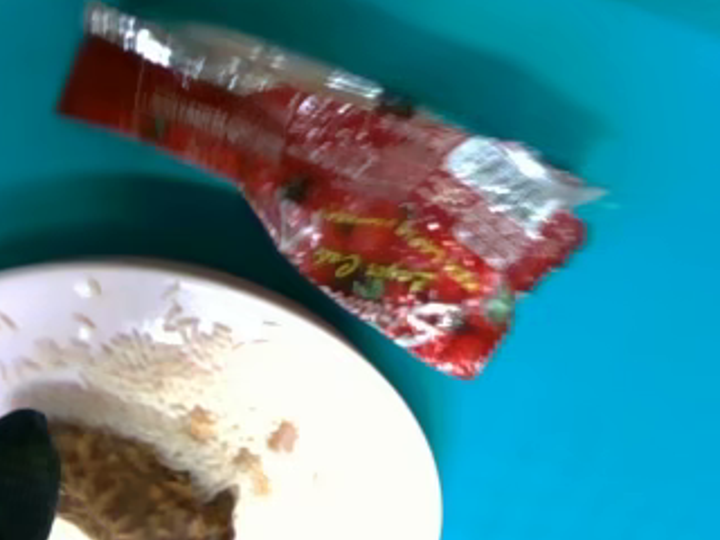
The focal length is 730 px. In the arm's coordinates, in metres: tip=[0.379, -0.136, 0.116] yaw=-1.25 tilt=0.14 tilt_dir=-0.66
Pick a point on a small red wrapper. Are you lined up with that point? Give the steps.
Small red wrapper: pixel (415, 212)
Spot straight below the gripper: (366, 202)
Gap right in the picture ~ 0.012 m
Gap up in the picture ~ -0.003 m
Picture right, in the arm's axes = (cos(yaw), sin(yaw)) = (cos(-1.25), sin(-1.25)) = (0.315, -0.949)
Picture up, in the arm's axes = (-sin(yaw), cos(yaw)) = (0.949, 0.315)
Move = gap right * picture right + gap up * picture up = 0.012 * (0.315, -0.949) + (-0.003) * (0.949, 0.315) = (0.001, -0.012) m
Goal = tip + move = (0.379, -0.136) + (0.001, -0.012) = (0.380, -0.148) m
Distance to move = sqrt(0.001**2 + (-0.012)**2) = 0.012 m
Lined up (within 0.02 m)? 0.012 < 0.02, so yes
